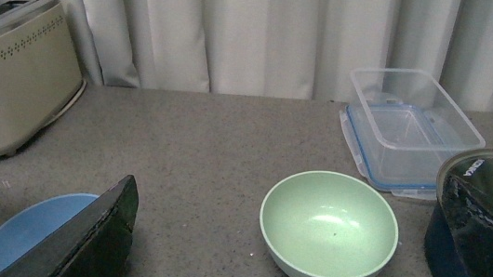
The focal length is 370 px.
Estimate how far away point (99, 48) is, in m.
0.677
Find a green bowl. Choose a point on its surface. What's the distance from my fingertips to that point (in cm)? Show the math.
Where the fingertips would meet: at (281, 184), depth ≈ 10.0 cm
Green bowl: at (329, 229), depth ≈ 41.6 cm
Forward = object depth - fingertip depth = 41.6 - 10.0 = 31.6 cm
Right of the fingertips ≈ 7.9 cm
Down from the fingertips ≈ 12.2 cm
Distance = sqrt(forward^2 + right^2 + down^2) = sqrt(31.6^2 + 7.9^2 + 12.2^2) = 34.8 cm
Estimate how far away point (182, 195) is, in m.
0.476
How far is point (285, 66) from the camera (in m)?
0.654
